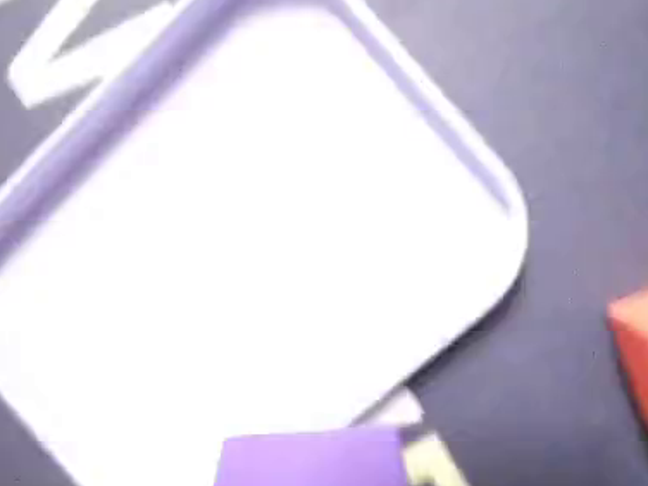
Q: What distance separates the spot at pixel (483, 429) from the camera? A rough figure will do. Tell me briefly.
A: Somewhere near 13 centimeters.
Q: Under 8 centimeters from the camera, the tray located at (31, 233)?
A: nope
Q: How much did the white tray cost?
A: The photo doesn't show what the tray cost, so I can't tell.
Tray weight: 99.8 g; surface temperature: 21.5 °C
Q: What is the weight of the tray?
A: 99.8 g
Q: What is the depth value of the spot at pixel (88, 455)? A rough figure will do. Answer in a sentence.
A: The spot at pixel (88, 455) sits about 14 centimeters away.
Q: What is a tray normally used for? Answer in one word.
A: Carrying
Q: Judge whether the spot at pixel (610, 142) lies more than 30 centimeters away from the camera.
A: nope
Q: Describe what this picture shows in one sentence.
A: A white tray with rounded corners lies on a dark grey surface, with a purple object at the bottom edge and part of a red object at the right.
